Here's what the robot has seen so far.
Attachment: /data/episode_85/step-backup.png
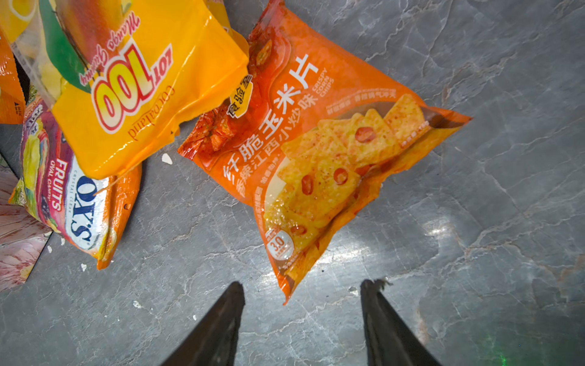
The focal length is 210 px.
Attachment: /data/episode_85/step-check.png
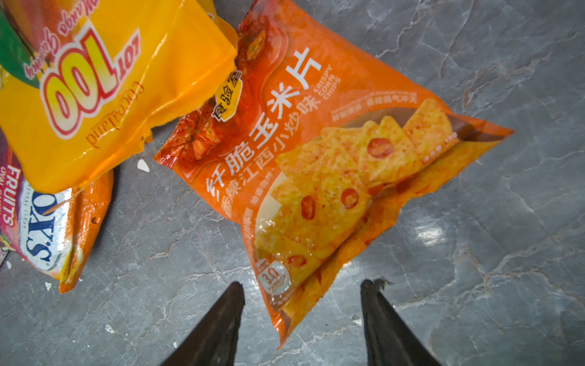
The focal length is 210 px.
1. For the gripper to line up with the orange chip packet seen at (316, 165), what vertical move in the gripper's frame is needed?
up by 5.1 cm
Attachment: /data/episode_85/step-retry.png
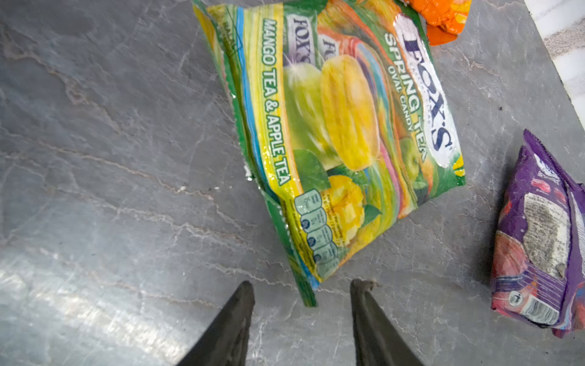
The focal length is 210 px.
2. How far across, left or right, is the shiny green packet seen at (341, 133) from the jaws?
right by 2.0 cm
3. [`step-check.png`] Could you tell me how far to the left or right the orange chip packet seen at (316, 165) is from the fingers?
right by 0.8 cm
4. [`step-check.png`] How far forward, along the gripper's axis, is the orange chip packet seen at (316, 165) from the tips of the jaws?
2.2 cm
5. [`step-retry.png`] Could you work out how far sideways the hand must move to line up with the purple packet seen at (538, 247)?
right by 20.0 cm
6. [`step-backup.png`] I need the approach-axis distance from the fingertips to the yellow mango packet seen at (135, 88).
6.9 cm
